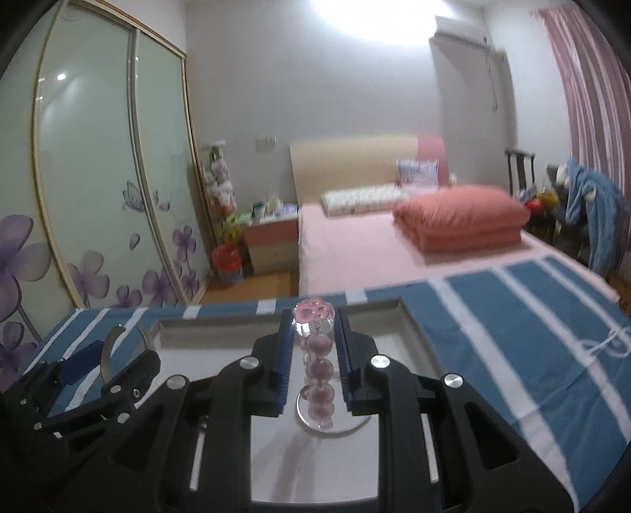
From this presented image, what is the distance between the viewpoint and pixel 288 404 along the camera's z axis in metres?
0.189

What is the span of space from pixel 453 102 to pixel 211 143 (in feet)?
7.857

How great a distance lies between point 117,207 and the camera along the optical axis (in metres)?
0.960

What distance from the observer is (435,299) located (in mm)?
297

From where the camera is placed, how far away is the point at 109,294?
849 millimetres

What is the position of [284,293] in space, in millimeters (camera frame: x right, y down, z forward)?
(-213, 258, 1718)

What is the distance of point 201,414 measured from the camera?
60 mm

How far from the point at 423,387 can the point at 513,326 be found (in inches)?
10.04

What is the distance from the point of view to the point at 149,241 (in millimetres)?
1251

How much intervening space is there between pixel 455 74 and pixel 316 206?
2.087 meters

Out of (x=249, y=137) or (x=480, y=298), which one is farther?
(x=249, y=137)

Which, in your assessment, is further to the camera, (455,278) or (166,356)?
(455,278)

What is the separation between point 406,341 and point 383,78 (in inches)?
91.82

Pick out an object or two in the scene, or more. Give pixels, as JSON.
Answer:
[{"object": "pink bead bracelet", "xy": [317, 371]}]

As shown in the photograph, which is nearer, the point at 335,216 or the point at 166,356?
the point at 166,356

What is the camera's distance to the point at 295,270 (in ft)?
6.582

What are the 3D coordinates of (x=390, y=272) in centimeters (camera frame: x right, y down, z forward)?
(31.1, 6.2, 96.2)

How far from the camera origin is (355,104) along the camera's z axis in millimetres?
1816
